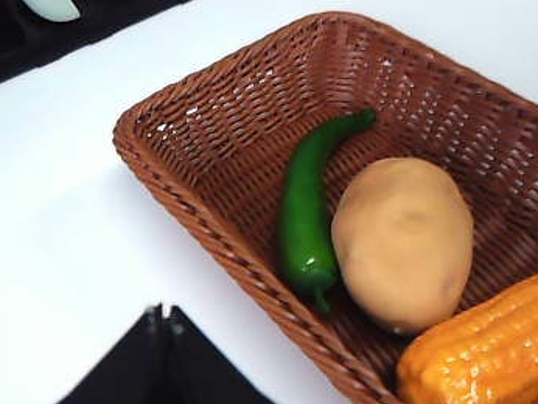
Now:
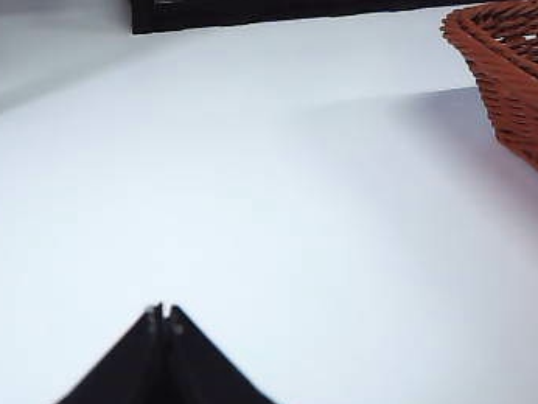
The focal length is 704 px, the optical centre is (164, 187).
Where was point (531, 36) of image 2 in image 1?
[192, 110]
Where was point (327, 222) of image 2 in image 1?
[63, 359]
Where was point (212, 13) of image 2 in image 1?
out of view
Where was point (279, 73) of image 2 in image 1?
[0, 167]
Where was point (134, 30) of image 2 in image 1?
out of view
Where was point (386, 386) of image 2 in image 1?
out of view
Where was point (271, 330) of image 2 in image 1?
out of view
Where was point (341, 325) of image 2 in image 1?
out of view
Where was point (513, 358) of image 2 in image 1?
out of view
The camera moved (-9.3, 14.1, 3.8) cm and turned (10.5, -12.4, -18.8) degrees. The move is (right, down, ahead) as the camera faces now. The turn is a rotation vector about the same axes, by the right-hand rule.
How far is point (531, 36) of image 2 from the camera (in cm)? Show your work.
Same point in image 1: (192, 110)
Lens distortion: small
With the camera's turn undone = (192, 110) rotated by (-10.5, 12.4, 18.8) degrees = (349, 276)
Shift in y = 276 − 36 = 240 px
Pixels from centre = 276 − 187 = 89 px
Depth = (focal length × move down − pixels from centre × move ahead) ÷ shift = (704 × 14.1 − 89 × 3.8) ÷ 240 = (9926.4 − 338.2) ÷ 240 = 9588.2 ÷ 240 = 40.0 cm
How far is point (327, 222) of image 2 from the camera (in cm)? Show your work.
Same point in image 1: (63, 359)
Lens distortion: small
With the camera's turn undone = (63, 359) rotated by (-10.5, 12.4, 18.8) degrees = (138, 478)
Shift in y = 478 − 222 = 256 px
Pixels from centre = 478 − 187 = 291 px
Depth = (focal length × move down − pixels from centre × move ahead) ÷ shift = (704 × 14.1 − 291 × 3.8) ÷ 256 = (9926.4 − 1105.8) ÷ 256 = 8820.6 ÷ 256 = 34.5 cm
